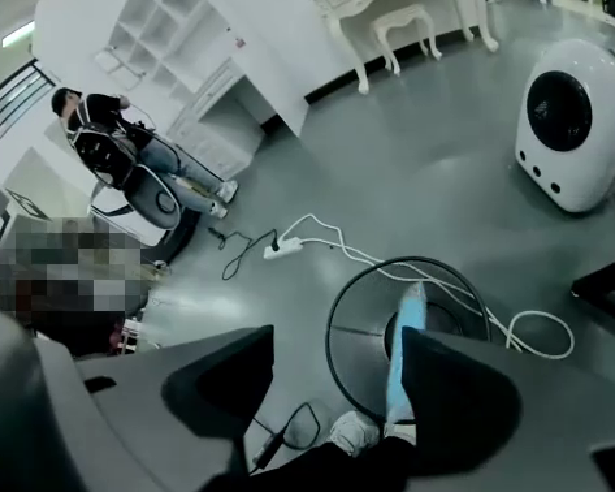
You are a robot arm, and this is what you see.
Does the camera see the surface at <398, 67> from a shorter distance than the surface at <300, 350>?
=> No.
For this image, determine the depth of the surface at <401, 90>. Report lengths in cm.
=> 90.4
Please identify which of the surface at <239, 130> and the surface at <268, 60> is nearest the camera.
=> surface at <268, 60>
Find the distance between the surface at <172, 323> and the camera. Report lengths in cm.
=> 136.3
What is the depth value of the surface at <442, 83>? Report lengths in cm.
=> 71.9
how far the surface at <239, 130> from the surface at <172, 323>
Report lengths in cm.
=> 174.9
